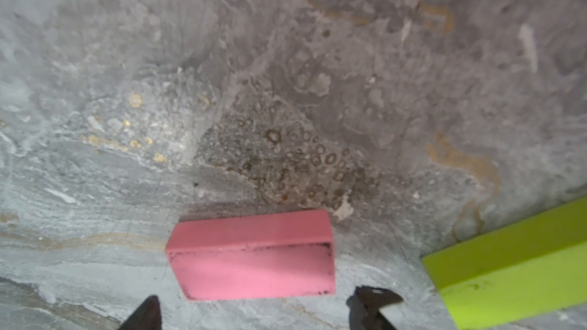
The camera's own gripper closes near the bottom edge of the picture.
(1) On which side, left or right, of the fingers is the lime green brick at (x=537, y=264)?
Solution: Right.
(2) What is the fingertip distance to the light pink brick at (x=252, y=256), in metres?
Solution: 0.023m.
